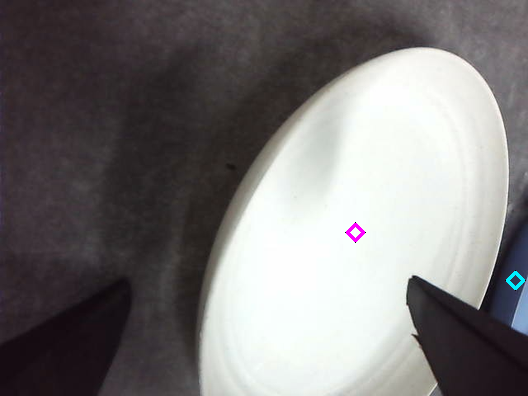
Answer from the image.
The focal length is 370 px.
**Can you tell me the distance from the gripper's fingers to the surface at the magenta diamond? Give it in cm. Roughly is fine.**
about 8 centimeters

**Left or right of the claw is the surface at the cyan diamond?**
right

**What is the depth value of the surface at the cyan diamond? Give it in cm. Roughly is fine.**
about 29 centimeters

